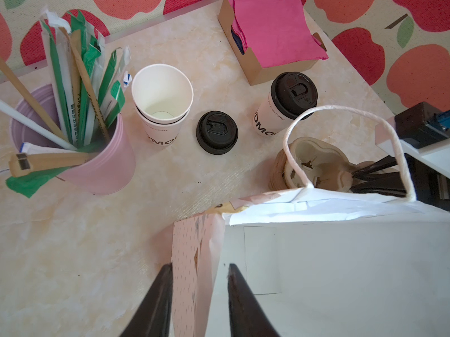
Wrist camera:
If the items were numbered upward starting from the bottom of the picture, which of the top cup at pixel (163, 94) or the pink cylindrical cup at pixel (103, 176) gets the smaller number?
the pink cylindrical cup

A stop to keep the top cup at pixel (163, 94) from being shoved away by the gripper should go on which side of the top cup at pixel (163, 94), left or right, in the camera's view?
left

